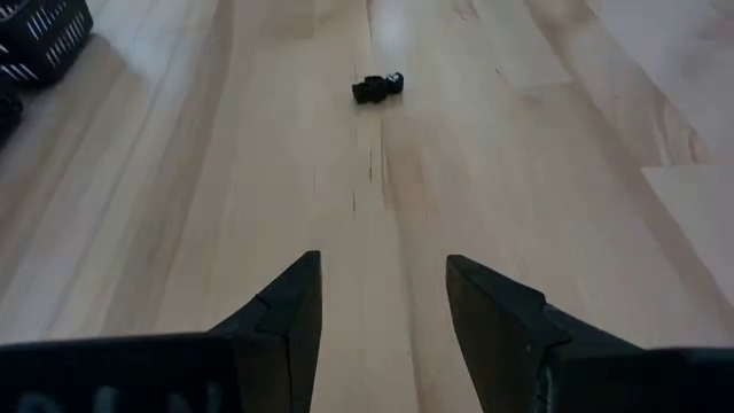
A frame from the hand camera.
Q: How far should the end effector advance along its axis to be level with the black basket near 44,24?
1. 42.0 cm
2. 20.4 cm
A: 2. 20.4 cm
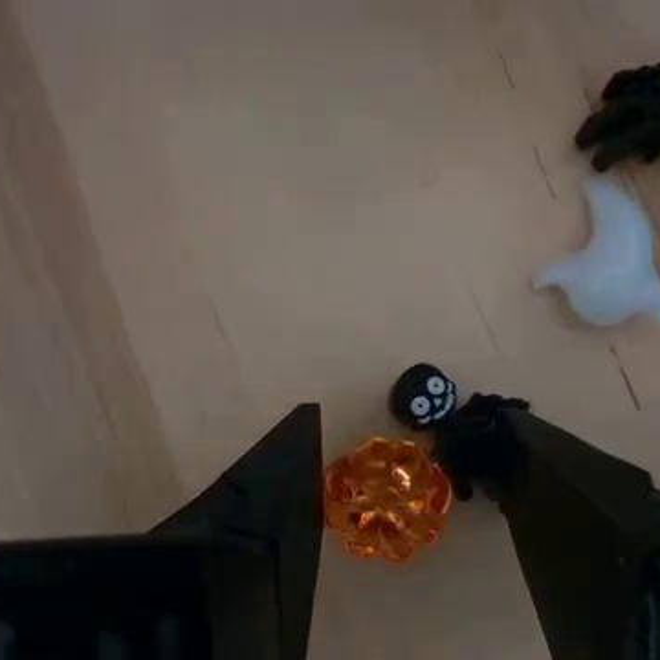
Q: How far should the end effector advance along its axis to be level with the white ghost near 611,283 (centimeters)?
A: 1.1 cm.
